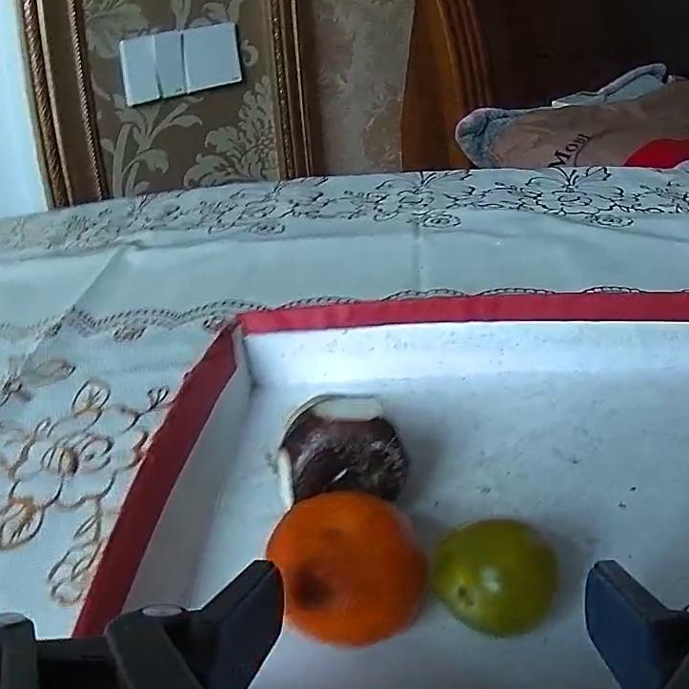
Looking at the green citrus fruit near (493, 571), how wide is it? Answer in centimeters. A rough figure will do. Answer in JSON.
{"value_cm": 3}

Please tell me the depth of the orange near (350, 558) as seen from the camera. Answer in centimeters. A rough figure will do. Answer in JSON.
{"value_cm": 18}

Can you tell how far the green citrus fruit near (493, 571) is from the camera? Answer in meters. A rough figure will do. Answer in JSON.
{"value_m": 0.18}

